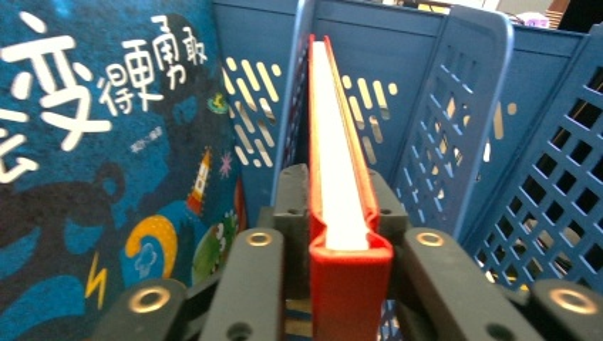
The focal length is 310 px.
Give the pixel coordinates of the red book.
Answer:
[340,176]

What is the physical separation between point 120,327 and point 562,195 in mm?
226

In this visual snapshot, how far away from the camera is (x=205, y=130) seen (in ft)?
0.644

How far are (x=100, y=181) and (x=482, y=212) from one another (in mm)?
266

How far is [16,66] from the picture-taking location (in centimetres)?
8.6

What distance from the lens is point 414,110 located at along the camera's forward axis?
21.4cm

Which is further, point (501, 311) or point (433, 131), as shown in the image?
point (433, 131)

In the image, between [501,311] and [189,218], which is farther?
[189,218]

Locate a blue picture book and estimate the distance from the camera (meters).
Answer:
(107, 142), 0.119 meters

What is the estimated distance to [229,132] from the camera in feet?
0.766

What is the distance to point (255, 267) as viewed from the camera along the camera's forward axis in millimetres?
62

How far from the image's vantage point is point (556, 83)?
195 mm

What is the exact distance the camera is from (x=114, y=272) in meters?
0.127

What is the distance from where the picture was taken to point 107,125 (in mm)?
119

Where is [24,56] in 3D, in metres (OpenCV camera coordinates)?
(-0.079, -0.033, 0.088)

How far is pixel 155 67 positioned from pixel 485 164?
0.230 metres

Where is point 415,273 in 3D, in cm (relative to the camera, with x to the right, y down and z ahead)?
(2.4, 2.2, 6.5)

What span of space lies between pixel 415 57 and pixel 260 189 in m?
0.159

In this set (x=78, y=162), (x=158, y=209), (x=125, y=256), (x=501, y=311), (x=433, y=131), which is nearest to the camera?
(x=501, y=311)
